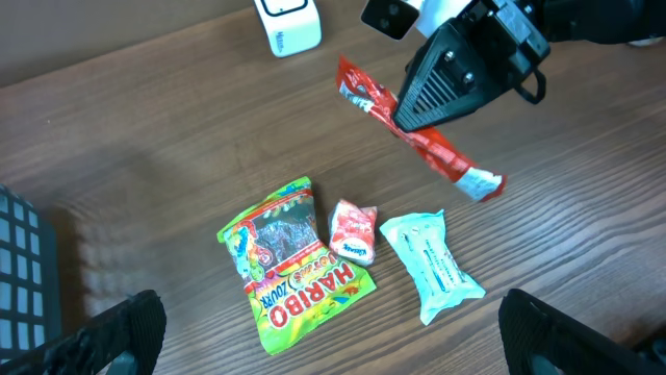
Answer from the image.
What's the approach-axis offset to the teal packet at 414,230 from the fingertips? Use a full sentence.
In the pointing direction, the distance still to close between the jaws and the teal packet at 414,230 is 0.269 meters.
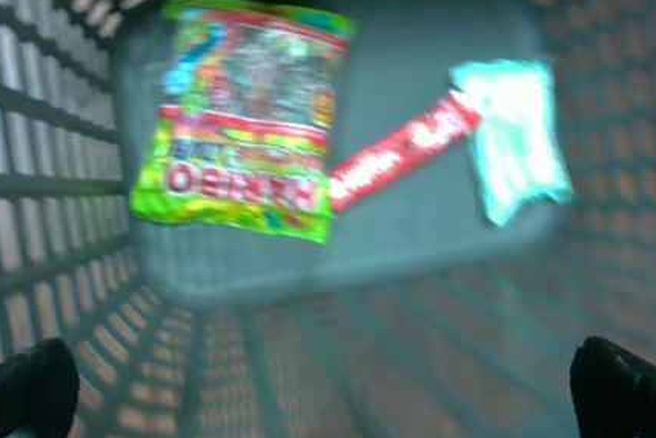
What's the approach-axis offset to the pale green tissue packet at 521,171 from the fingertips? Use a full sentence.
In the pointing direction, the distance still to close between the jaws and the pale green tissue packet at 521,171 is 0.303 meters.
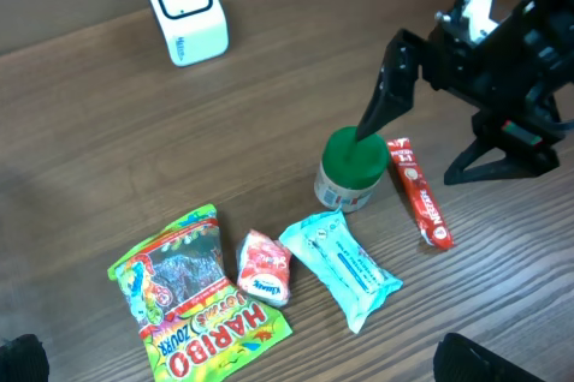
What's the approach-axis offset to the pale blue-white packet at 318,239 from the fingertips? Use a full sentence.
In the pointing direction, the distance still to close between the jaws and the pale blue-white packet at 318,239 is 0.288 meters.
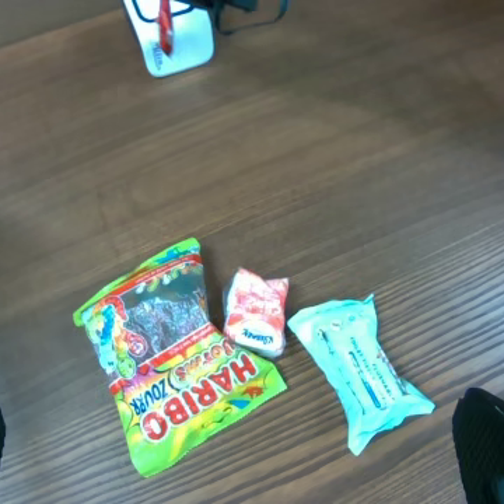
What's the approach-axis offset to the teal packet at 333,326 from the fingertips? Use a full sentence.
In the pointing direction, the distance still to close between the jaws and the teal packet at 333,326 is 0.261 meters.
